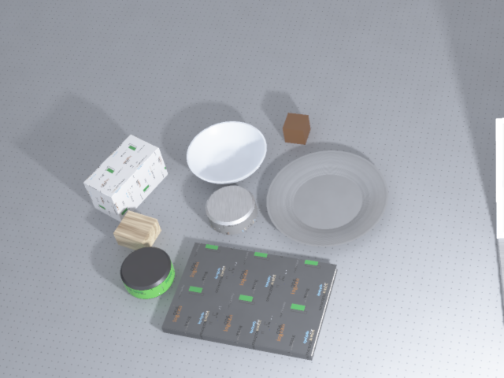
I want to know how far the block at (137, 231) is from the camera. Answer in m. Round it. It's roughly 1.6 m from the lens.
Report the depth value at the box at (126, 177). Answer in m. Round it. Approximately 1.6 m.
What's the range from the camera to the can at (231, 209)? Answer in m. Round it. 1.6 m.
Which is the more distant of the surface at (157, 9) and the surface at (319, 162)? The surface at (157, 9), by depth.
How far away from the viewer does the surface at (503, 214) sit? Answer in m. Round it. 1.5 m.
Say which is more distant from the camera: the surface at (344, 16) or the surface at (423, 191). The surface at (344, 16) lies farther out.
